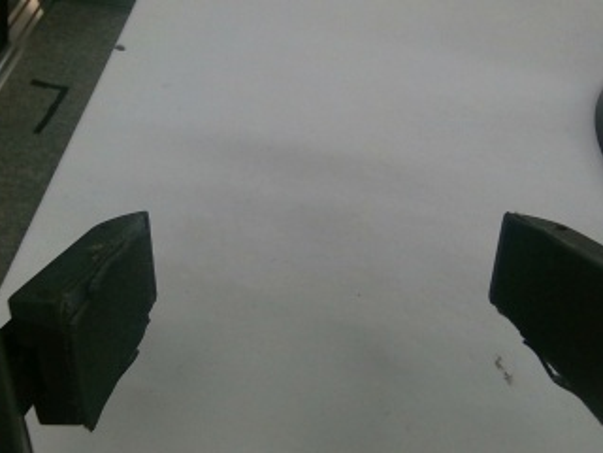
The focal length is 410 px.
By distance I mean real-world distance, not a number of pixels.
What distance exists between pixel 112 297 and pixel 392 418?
0.087 meters

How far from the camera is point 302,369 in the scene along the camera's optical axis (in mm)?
121

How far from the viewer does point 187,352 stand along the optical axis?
11.8cm

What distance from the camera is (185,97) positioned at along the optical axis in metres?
0.167

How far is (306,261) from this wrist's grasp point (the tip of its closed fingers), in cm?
2.8

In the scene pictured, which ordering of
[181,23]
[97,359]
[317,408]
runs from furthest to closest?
1. [181,23]
2. [317,408]
3. [97,359]

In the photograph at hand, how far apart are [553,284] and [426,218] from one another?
74mm

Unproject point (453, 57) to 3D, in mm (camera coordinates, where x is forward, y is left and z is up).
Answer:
(204, -74, 83)

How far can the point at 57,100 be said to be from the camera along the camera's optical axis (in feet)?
3.379

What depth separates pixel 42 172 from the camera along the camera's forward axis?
911 mm

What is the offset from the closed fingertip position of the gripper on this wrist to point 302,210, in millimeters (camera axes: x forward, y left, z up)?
(37, 4, 8)

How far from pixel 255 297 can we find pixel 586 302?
0.086 meters

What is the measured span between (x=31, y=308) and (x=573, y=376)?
0.308ft

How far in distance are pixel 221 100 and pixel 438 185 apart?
94 mm

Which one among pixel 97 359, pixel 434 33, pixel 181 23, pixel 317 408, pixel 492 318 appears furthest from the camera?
pixel 434 33

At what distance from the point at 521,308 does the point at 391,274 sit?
53 mm

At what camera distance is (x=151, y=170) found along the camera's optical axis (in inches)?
5.80

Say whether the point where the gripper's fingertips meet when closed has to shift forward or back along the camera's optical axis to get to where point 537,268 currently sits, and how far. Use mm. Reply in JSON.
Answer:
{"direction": "back", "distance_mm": 26}

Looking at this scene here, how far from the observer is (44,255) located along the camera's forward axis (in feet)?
0.410

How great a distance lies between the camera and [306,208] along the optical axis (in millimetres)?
149

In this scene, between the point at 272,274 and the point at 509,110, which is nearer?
the point at 272,274

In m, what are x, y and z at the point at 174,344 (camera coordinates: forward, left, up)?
(0.119, 0.038, -0.035)

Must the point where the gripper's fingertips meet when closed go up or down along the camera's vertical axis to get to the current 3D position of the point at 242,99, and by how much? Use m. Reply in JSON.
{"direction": "up", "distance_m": 0.056}

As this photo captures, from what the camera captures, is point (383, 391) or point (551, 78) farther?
point (551, 78)

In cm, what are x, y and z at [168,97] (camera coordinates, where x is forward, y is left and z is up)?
(16.6, 5.5, 5.3)

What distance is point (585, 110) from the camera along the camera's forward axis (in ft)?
0.646

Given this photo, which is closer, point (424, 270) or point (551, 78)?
point (424, 270)
